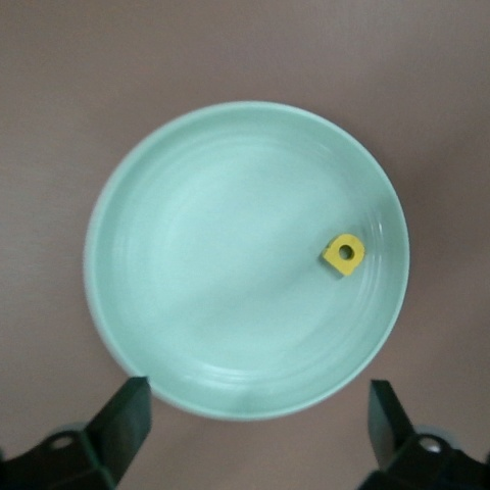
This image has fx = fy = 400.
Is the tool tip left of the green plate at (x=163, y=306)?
Nope
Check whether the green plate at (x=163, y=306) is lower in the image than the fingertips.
Nope
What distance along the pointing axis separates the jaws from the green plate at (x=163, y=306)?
Approximately 0.093 m
